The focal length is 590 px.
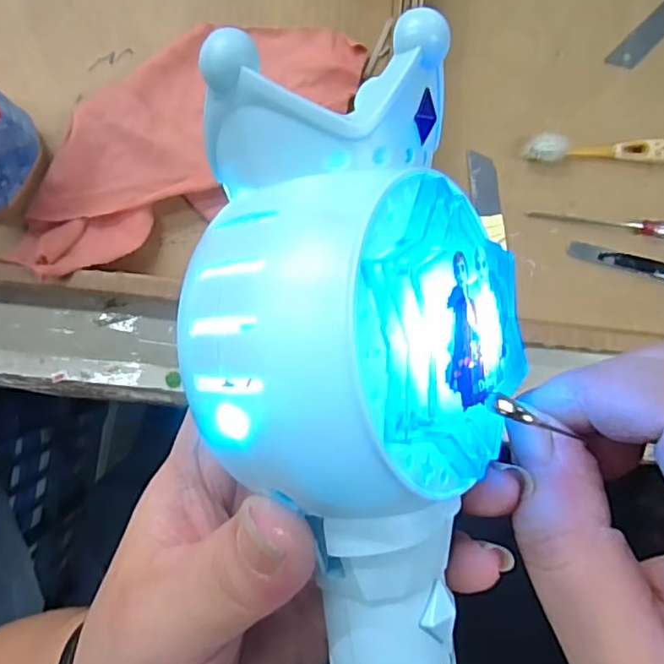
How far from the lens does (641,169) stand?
39.2 cm

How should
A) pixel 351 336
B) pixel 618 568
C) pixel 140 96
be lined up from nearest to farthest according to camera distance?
pixel 351 336
pixel 618 568
pixel 140 96

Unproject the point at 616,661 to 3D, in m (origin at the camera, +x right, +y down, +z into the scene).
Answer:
(0.057, 0.065, 0.127)

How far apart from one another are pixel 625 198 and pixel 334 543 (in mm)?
355

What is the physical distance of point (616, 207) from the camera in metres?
0.39

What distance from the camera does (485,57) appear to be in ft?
1.28

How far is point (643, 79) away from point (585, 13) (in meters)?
0.06

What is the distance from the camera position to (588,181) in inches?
15.39

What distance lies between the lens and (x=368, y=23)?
1.275 feet

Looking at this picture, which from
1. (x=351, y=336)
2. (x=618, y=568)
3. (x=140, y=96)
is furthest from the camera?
(x=140, y=96)

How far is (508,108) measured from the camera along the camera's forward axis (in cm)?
39.0

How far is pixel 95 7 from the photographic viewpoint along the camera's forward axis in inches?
15.25

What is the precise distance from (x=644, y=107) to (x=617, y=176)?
5.3 cm

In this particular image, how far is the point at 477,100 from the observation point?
1.275 ft

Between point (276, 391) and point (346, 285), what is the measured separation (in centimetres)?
2.2

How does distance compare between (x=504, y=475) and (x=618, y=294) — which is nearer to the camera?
(x=504, y=475)

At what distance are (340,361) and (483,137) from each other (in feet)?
1.10

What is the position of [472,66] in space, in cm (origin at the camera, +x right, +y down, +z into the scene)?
(9.4, -18.0, 39.0)

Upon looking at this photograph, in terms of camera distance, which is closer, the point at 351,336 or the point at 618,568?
the point at 351,336

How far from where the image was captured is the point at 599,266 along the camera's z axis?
38.8cm

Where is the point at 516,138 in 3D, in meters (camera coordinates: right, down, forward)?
(0.121, -0.129, 0.389)

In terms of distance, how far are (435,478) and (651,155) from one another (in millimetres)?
355

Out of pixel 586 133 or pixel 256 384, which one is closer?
pixel 256 384
